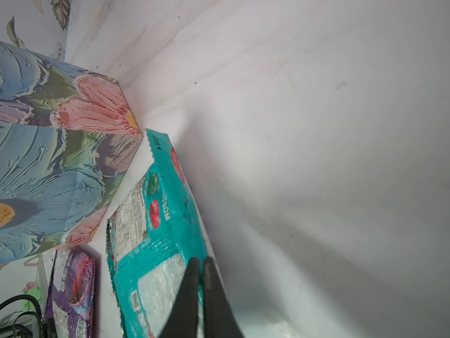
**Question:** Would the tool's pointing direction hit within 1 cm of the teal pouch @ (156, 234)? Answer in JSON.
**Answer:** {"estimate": false}

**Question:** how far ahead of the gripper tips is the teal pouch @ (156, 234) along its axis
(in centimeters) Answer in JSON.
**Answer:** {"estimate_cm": 1.9}

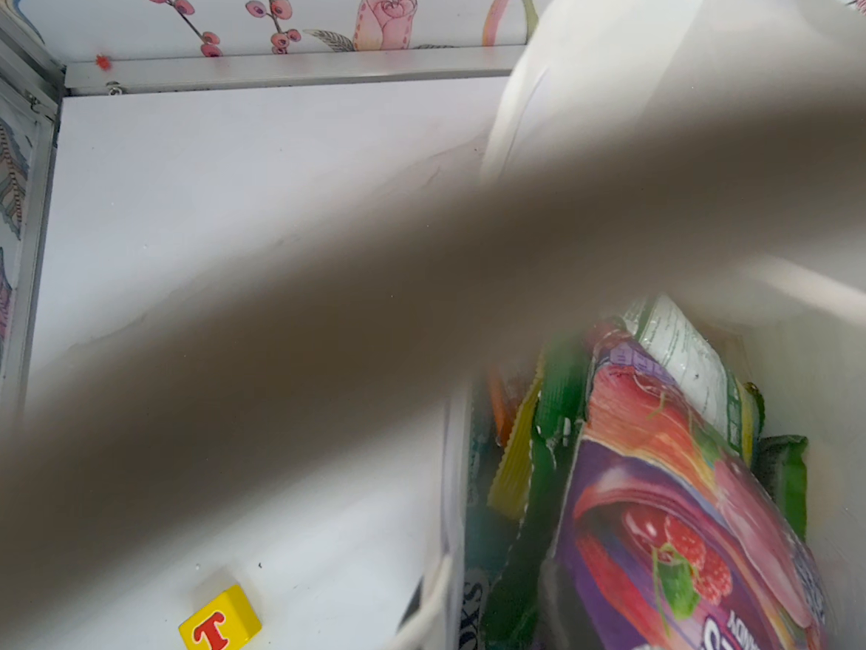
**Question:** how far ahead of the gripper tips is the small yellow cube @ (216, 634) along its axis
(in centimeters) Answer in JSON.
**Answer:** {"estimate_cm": 11.2}

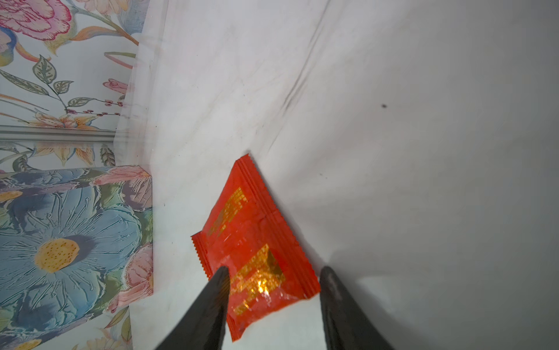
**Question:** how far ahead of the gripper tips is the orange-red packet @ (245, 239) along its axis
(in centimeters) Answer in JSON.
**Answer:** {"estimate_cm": 2.8}

